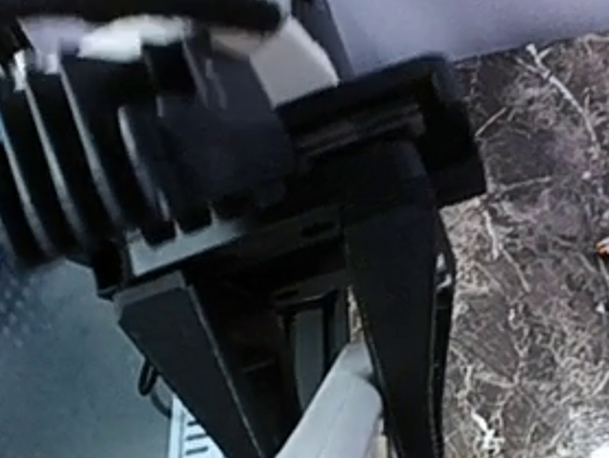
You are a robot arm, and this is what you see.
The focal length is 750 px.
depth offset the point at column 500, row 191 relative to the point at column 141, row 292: 40.1 cm.
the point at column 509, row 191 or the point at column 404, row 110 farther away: The point at column 509, row 191.
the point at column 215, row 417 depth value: 16.0 cm.
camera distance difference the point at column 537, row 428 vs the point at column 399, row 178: 26.8 cm.
